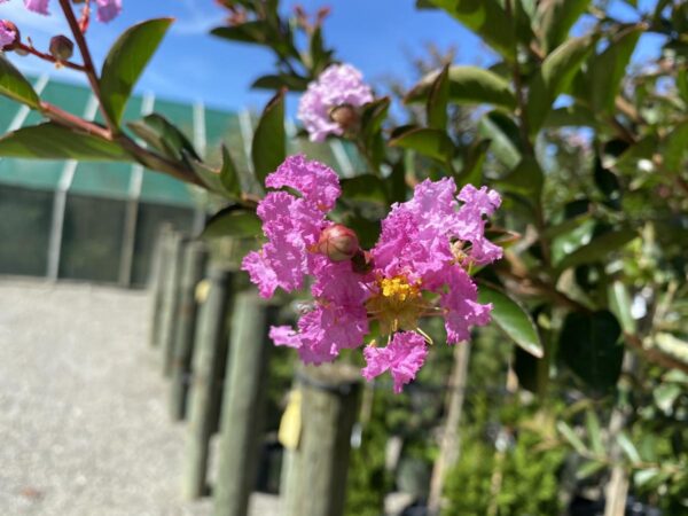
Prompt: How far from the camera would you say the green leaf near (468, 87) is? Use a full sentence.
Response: The green leaf near (468, 87) has a depth from the camera of 0.459 m.

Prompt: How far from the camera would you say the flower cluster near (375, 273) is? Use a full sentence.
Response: The flower cluster near (375, 273) has a depth from the camera of 0.319 m.

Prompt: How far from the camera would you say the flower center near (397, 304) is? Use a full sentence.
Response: The flower center near (397, 304) has a depth from the camera of 0.321 m.

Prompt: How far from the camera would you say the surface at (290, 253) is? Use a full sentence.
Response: The surface at (290, 253) has a depth from the camera of 0.315 m.

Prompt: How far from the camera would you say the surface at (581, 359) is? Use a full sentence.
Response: The surface at (581, 359) has a depth from the camera of 0.457 m.

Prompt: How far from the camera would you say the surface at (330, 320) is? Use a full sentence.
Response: The surface at (330, 320) has a depth from the camera of 0.320 m.

